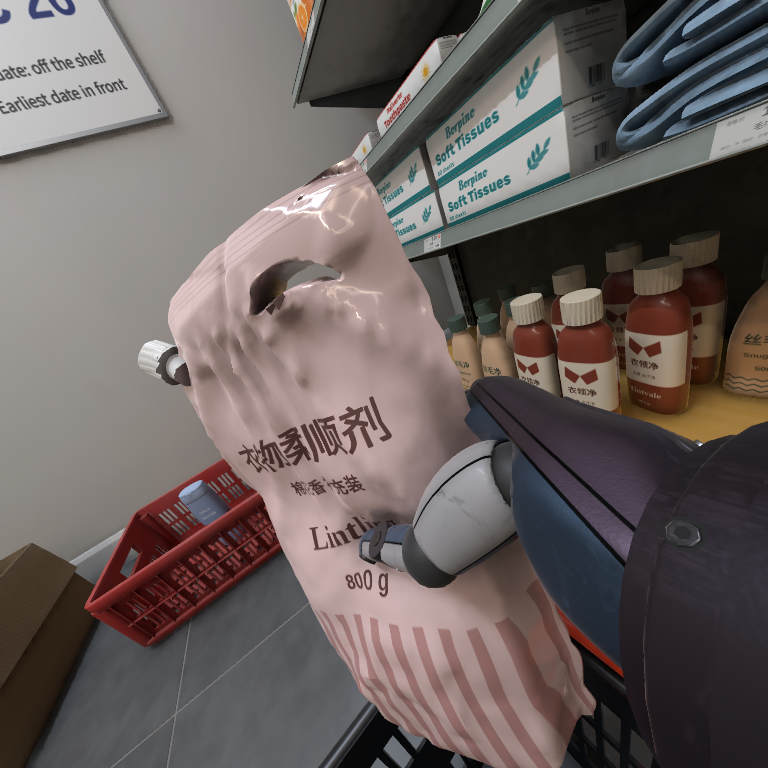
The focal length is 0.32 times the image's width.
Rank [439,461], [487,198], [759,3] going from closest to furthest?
[439,461] < [759,3] < [487,198]

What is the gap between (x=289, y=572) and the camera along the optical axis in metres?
0.616

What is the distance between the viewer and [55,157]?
648 mm

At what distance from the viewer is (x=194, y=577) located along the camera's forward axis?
23.57 inches

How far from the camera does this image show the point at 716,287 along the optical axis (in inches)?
15.29

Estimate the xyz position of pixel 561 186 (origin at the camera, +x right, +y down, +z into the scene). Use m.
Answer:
(0.205, -0.228, 0.326)

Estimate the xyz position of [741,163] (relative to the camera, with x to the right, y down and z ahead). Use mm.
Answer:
(535, -330, 422)

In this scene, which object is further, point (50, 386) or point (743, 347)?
point (50, 386)

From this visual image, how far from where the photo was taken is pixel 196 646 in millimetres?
556

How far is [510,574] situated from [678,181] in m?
0.724

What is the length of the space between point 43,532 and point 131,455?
0.288 metres

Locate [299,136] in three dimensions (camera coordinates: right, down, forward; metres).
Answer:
(-0.254, -0.745, 0.848)

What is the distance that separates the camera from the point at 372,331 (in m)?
0.095

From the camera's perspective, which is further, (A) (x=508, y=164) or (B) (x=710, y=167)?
(B) (x=710, y=167)

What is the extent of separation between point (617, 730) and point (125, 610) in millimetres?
799

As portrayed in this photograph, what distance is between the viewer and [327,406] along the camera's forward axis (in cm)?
11.1

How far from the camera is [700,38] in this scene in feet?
0.730

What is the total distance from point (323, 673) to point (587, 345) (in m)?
0.625

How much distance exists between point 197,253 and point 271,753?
1.038 meters

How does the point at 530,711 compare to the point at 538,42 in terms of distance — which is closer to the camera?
the point at 530,711

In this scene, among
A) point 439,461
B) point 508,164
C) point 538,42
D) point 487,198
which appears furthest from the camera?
point 487,198

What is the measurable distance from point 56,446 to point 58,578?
32.6 cm

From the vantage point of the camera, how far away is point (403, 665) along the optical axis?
0.120 meters
